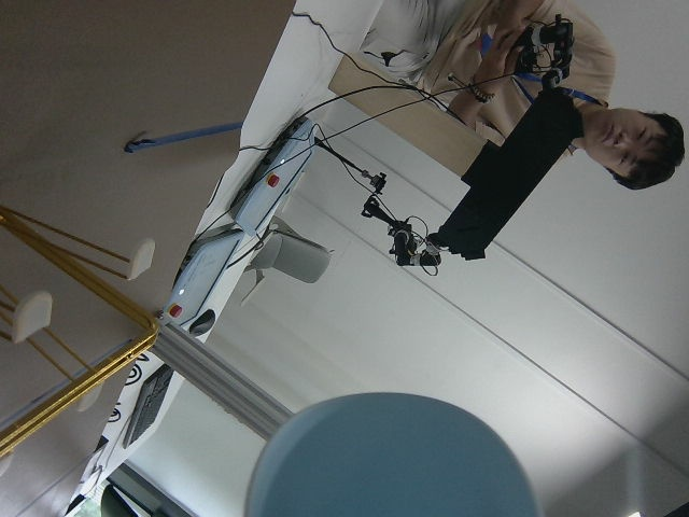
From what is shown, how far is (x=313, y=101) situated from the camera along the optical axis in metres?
1.20

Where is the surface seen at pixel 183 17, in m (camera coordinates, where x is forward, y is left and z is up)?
(0.433, 0.140, 0.211)

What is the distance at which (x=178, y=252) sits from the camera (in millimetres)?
760

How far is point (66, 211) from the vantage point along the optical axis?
1.505 feet

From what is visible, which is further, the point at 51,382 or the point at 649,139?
the point at 649,139

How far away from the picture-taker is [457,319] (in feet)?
8.89

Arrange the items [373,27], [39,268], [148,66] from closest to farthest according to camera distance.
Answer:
[148,66] → [39,268] → [373,27]

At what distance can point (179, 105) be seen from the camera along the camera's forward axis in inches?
20.07

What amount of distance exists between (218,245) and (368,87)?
51.4 centimetres

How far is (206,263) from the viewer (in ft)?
3.73

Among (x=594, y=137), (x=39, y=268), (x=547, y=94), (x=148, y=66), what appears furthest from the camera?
(x=594, y=137)

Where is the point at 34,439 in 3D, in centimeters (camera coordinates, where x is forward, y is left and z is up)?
(72.2, 44.9, -26.1)

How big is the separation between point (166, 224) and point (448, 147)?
745 millimetres

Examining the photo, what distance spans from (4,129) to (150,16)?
0.14 metres

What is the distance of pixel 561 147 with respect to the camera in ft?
3.59

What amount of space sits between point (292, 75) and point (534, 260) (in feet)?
6.10

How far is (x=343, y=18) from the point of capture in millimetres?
1042

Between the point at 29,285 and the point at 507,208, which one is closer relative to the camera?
the point at 29,285

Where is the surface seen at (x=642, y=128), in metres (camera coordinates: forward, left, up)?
(1.393, -0.833, 0.369)

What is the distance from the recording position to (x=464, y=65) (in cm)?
148.2

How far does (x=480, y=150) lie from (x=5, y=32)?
40.14 inches

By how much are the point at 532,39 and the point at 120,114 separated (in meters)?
1.17
